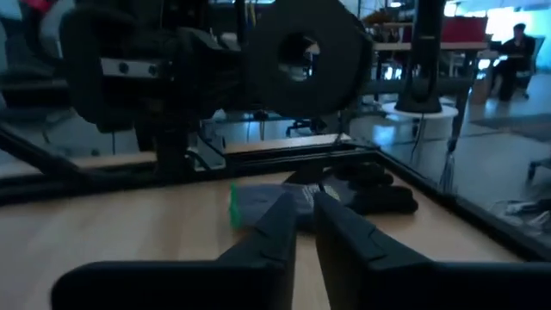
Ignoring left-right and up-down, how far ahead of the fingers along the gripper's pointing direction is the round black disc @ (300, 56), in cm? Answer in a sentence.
The fingertips would draw even with the round black disc @ (300, 56) after a forward move of 8.0 cm.
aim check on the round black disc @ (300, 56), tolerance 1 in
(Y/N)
N
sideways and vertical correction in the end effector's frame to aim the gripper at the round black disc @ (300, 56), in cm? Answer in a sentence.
It's 0.3 cm right and 5.3 cm up in the gripper's frame.
